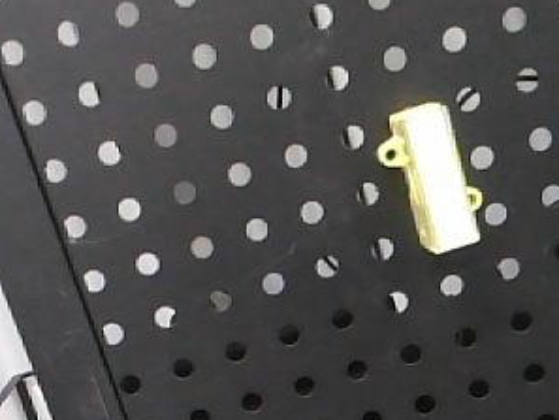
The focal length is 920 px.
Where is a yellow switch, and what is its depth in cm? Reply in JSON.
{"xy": [422, 147], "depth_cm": 23.5}
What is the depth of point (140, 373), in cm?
26.2
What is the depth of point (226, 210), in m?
0.251
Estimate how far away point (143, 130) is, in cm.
24.4
